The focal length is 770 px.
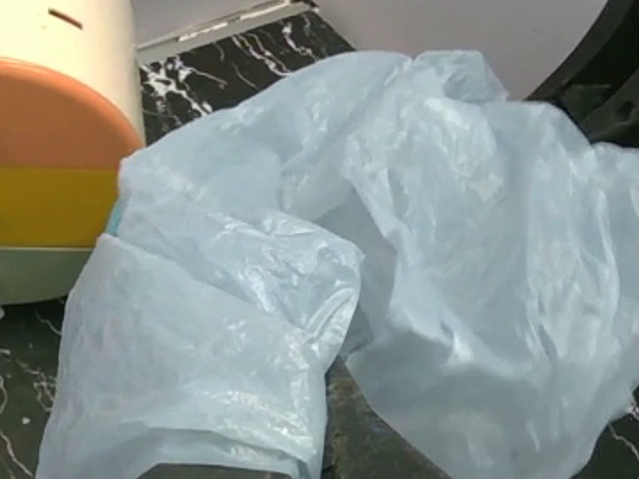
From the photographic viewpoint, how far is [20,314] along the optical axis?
0.614 meters

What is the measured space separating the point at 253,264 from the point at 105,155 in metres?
0.399

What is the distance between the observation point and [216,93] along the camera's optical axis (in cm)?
84.1

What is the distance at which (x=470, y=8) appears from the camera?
0.856 meters

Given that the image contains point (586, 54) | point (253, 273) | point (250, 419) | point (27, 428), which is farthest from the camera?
point (27, 428)

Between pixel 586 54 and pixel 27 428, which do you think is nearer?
pixel 586 54

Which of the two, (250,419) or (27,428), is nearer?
(250,419)

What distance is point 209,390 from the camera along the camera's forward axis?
0.097m

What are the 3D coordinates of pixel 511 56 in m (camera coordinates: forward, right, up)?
(0.842, 0.209, 0.198)

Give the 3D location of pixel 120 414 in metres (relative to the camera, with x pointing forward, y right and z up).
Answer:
(0.096, -0.025, -0.022)

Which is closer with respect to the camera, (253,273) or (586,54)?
(253,273)

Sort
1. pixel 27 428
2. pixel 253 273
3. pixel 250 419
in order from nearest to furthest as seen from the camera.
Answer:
1. pixel 250 419
2. pixel 253 273
3. pixel 27 428

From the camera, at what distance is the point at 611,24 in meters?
0.289

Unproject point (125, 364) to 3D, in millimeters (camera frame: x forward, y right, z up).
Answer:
(104, -26, -17)

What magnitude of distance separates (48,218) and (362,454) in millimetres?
477

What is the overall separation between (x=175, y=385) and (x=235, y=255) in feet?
0.094

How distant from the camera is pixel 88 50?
480mm

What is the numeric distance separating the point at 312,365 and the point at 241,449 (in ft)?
0.067

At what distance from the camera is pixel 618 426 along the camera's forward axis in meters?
0.709

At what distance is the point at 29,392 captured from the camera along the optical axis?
576 mm

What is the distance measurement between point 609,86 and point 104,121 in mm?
300

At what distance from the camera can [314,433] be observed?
0.097 meters

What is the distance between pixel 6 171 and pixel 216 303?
41.9cm
